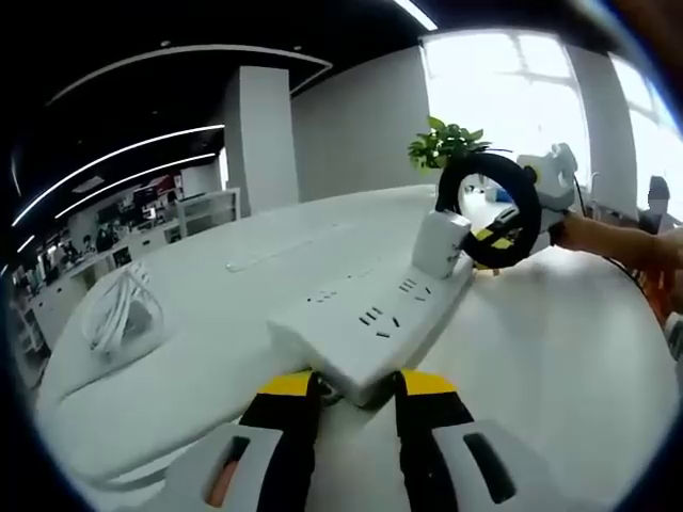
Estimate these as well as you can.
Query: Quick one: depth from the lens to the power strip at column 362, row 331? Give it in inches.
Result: 4.9 inches
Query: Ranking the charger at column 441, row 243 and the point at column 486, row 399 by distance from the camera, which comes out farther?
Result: the charger at column 441, row 243
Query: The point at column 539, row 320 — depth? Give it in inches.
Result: 5.7 inches
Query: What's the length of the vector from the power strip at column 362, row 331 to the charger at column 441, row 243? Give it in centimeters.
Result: 9.4 centimeters
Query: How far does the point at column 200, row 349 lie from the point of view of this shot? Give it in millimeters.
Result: 151 millimeters
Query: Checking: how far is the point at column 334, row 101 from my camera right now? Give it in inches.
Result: 97.6 inches
